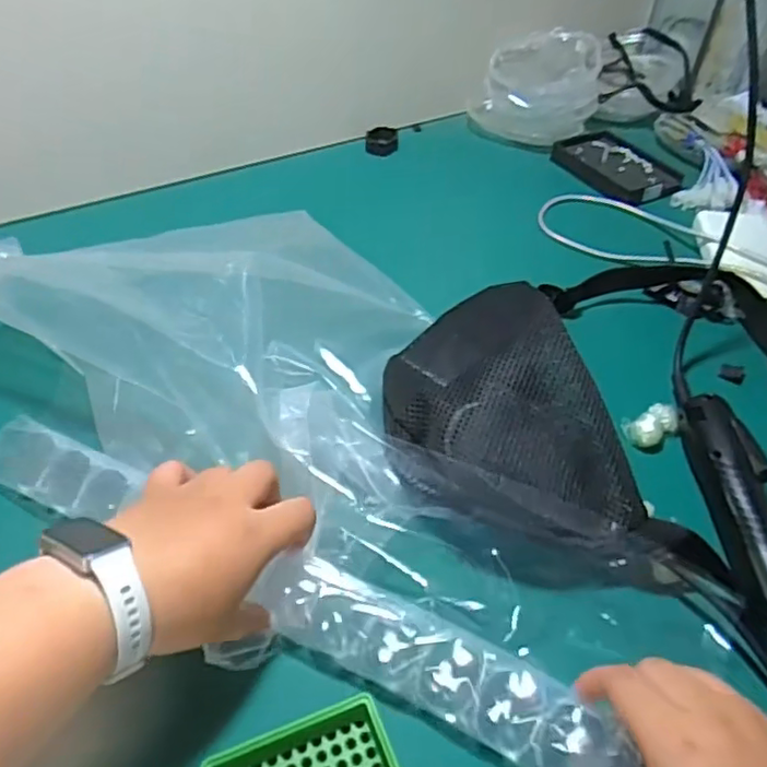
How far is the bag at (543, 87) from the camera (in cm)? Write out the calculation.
Opposite edges: (470, 107), (597, 106)
Physical span: about 15.2 cm
Span in pixels = sqrt((597 - 470)^2 + (107 - 106)^2) = 127 px
Focal length: about 670 px
Depth = focal length * physical span / span in pixels = 670 * 15.2 / 127 = 80.2 cm
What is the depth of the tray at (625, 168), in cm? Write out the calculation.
Opposite edges: (565, 139), (664, 197)
Physical span: about 12.9 cm
Span in pixels = sqrt((664 - 565)^2 + (197 - 139)^2) = 115 px
Depth = focal length * physical span / span in pixels = 670 * 12.9 / 115 = 75.2 cm
